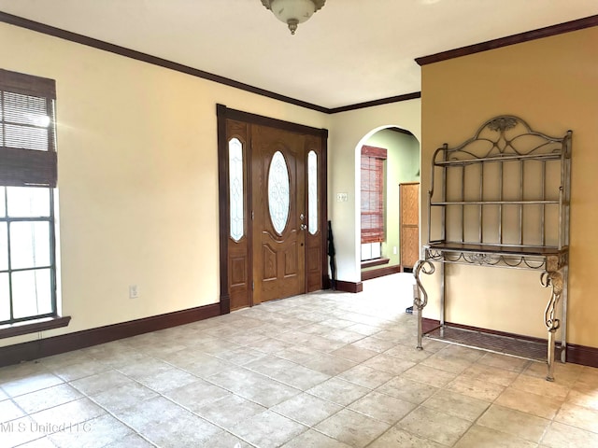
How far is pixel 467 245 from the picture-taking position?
11.7ft

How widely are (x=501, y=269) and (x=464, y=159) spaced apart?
102cm

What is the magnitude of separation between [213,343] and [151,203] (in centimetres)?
144

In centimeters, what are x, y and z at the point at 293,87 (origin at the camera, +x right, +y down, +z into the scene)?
(-6, -162, 493)

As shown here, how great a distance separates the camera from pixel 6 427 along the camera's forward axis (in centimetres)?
230

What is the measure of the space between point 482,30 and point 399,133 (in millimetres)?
4422

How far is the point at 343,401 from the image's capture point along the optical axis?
8.48ft

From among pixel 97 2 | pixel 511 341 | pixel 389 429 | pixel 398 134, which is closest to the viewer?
pixel 389 429

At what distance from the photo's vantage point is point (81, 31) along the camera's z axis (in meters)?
3.38

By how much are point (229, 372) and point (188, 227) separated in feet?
5.85

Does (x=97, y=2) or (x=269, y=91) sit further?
(x=269, y=91)

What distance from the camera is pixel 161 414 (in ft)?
7.97

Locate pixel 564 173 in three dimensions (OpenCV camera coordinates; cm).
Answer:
(206, -40, 324)

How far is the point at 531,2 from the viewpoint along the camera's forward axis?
287cm

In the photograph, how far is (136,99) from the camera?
3871 mm

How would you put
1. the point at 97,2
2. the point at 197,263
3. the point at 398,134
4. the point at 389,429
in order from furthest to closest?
the point at 398,134 > the point at 197,263 > the point at 97,2 > the point at 389,429

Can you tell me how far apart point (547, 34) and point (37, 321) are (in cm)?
464

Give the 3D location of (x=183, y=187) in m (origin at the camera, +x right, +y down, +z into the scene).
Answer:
(-1.18, -0.38, 4.27)

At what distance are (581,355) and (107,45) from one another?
4634 mm

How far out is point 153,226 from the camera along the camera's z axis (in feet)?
13.2

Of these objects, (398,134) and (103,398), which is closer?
(103,398)

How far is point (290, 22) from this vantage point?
260cm

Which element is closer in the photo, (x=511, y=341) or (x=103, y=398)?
(x=103, y=398)
